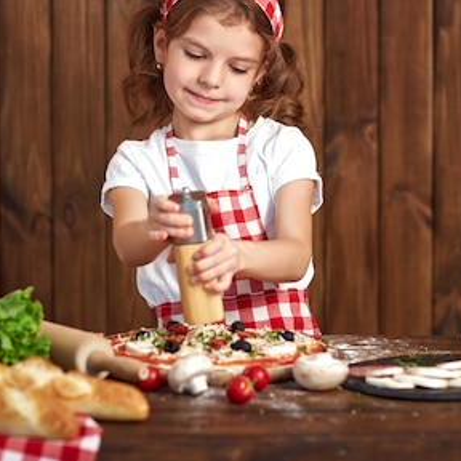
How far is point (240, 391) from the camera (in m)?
1.896
